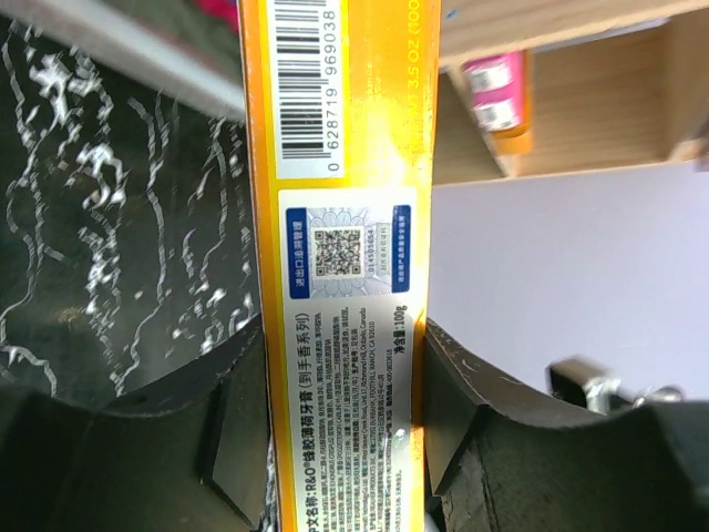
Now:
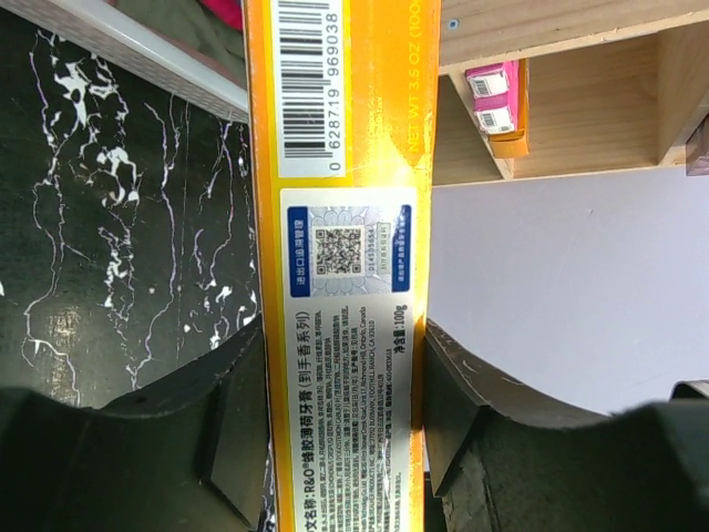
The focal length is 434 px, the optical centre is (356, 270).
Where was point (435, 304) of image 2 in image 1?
[435, 304]
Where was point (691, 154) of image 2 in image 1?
[701, 149]
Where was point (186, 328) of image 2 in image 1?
[175, 334]
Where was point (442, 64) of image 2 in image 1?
[440, 57]
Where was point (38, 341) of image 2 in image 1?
[14, 349]
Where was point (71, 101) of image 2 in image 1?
[48, 97]
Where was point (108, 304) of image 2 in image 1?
[90, 309]
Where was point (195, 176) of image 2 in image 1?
[184, 176]
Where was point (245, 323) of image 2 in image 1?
[239, 327]
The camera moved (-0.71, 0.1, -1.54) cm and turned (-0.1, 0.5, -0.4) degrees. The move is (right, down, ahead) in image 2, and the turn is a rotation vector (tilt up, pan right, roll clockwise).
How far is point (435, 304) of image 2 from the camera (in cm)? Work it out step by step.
In image 1: (435, 304)
Lens distortion: small
Without the rotation = (435, 304) rotated by (0.1, -0.5, 0.4) degrees = (431, 304)
Parallax in x = 431 - 435 = -4 px, too small to triangulate
Estimated depth: about 83.8 cm
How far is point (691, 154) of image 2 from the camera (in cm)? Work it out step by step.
In image 1: (701, 149)
Lens distortion: small
Without the rotation = (701, 149) rotated by (0.1, -0.5, 0.4) degrees = (696, 151)
Parallax in x = 696 - 691 = 5 px, too small to triangulate
Estimated depth: about 51.1 cm
